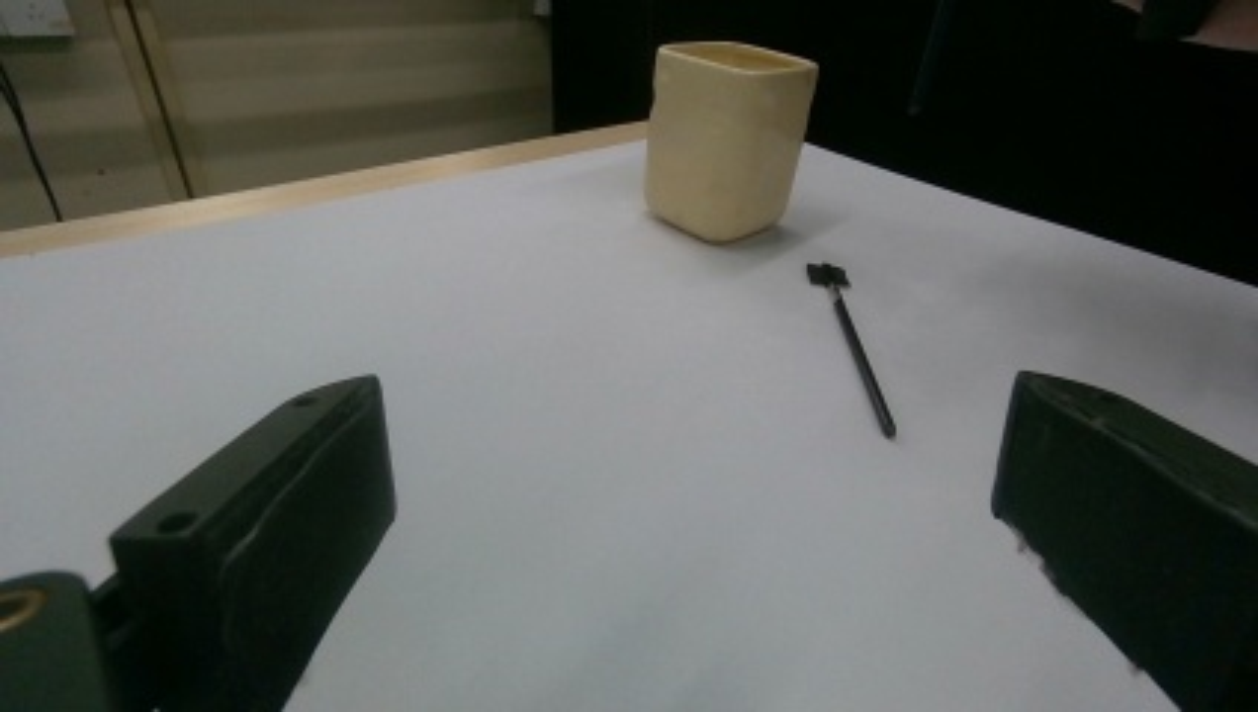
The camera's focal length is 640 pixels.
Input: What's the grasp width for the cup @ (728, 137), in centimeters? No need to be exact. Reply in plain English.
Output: From the image, the width of the cup @ (728, 137) is estimated at 10 centimeters.
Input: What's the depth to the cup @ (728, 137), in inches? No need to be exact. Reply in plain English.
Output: The distance between the lens and the cup @ (728, 137) is 15 inches.
